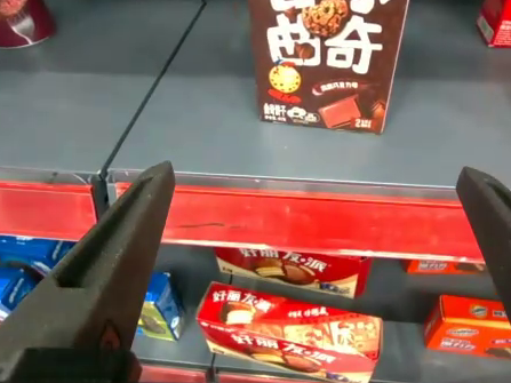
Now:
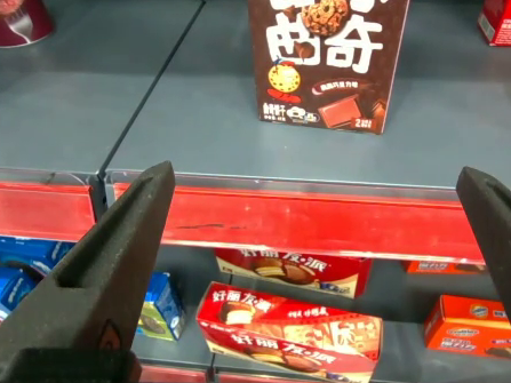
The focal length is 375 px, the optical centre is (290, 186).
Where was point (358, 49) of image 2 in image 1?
[358, 50]
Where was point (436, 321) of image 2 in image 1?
[435, 321]
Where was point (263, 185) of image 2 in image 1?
[263, 185]
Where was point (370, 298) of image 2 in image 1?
[370, 298]
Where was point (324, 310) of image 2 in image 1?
[323, 310]
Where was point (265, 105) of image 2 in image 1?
[266, 106]
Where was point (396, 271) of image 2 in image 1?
[396, 271]
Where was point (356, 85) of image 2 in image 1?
[355, 85]
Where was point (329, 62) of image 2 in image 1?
[329, 62]
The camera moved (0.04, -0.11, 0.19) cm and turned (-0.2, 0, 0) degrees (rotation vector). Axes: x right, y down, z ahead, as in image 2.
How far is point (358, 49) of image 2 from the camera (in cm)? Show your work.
Same point in image 1: (358, 50)
Lens distortion: small
Corrected for the turn = (358, 50) rotated by (0.2, 0, 0) degrees = (358, 49)
Parallax in x = 358 - 358 = 0 px, too small to triangulate
Estimated depth ≈ 22.6 cm
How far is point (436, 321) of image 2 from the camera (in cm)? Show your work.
Same point in image 1: (435, 321)
Lens distortion: small
Corrected for the turn = (435, 321) rotated by (0.2, 0, 0) degrees = (435, 320)
Parallax in x = 435 - 436 = -1 px, too small to triangulate
Estimated depth ≈ 51.1 cm
